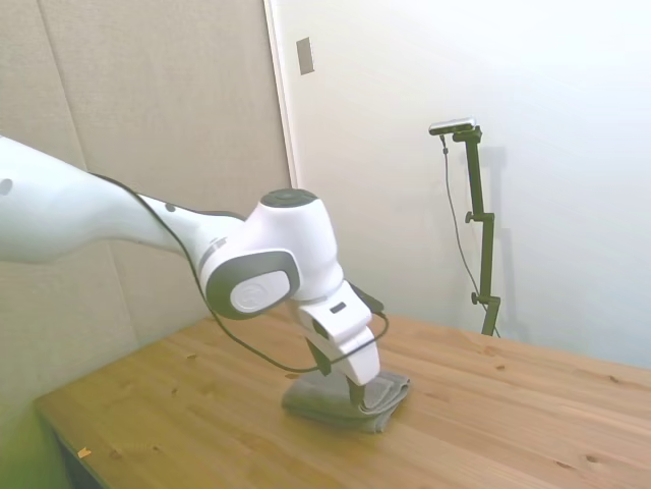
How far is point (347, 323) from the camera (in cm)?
49.6
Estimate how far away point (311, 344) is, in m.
0.657
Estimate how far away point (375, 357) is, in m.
0.519
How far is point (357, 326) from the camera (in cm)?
49.8
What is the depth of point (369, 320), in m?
0.510
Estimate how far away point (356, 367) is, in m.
0.505
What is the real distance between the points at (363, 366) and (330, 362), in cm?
17.8
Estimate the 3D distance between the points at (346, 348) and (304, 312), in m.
0.071
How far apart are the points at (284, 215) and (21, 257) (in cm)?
24.8
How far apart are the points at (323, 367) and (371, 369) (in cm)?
17.2
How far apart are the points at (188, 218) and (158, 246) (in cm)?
5.2
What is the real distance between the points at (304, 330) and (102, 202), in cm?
34.3
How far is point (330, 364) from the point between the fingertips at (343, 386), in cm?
4.4
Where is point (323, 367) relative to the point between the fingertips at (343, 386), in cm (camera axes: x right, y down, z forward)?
-3.2, -2.6, 1.9
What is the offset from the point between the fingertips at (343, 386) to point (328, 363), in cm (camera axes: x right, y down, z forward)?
-2.5, -3.2, 2.2
